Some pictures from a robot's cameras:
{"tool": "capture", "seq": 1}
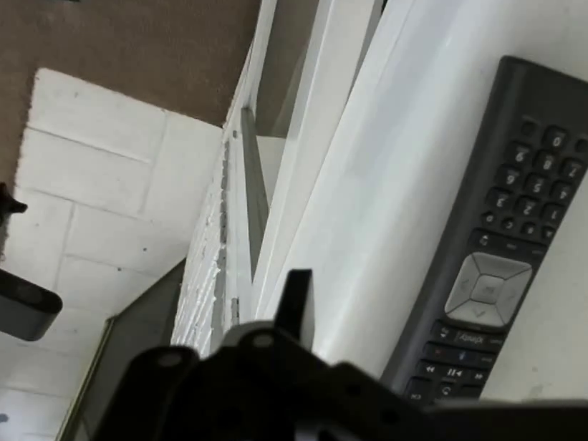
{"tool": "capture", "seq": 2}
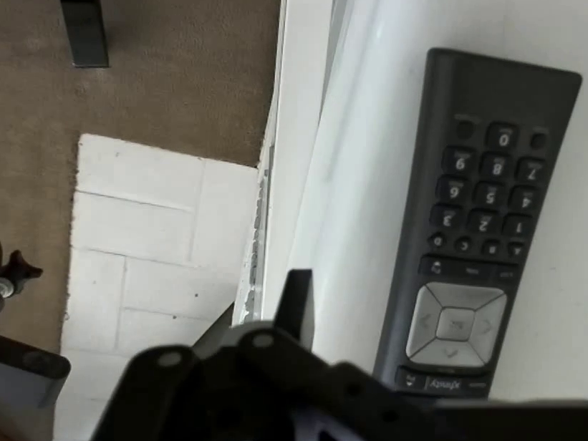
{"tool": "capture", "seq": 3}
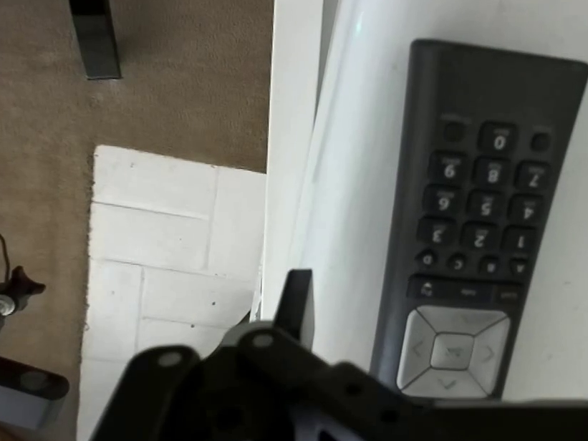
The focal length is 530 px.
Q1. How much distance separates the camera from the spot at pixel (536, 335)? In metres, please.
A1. I'd say 0.19 m.

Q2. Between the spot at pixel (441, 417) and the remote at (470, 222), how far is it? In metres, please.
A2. Around 0.07 m.

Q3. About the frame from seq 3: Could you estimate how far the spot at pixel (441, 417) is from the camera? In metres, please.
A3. Somewhere near 0.09 m.

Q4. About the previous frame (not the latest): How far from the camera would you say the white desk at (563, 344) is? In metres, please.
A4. 0.22 m, roughly.

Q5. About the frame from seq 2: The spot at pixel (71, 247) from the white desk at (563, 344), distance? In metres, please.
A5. It's about 1.49 m.

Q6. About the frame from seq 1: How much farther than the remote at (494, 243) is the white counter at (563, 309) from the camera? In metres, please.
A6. My estimate is 0.05 m.

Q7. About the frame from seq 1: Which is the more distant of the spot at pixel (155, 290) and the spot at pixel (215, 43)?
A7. The spot at pixel (155, 290) is deeper.

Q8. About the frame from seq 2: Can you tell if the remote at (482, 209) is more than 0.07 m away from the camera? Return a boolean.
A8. True

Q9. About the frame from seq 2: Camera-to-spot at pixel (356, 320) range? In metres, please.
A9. Somewhere near 0.21 m.

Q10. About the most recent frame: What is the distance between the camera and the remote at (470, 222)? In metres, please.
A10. The camera is 0.15 m from the remote at (470, 222).

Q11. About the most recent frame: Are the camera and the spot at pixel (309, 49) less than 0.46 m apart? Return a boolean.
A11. True

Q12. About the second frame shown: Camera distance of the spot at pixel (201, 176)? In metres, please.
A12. 1.48 m.

